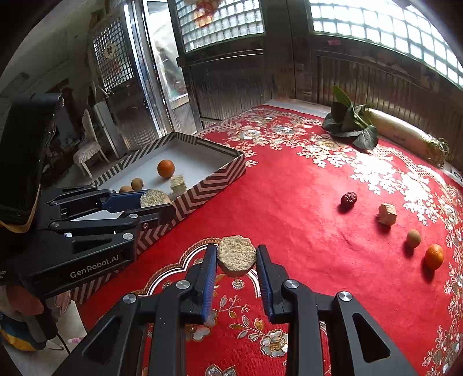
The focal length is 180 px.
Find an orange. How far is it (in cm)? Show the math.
Position in the image: (166, 167)
Edge pixels: (166, 159), (166, 178)
Size in the image = 178 - 159 = 19 px
True size: about 3.3 cm
Depth = focal length * true size / size in the image = 180 * 3.3 / 19 = 31.3 cm
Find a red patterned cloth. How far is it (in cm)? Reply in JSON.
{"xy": [283, 204], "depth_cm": 23.0}
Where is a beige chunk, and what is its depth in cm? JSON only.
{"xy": [237, 251], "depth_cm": 11.5}
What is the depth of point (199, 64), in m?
0.83
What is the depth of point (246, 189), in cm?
26.0
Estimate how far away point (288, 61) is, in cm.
51.6
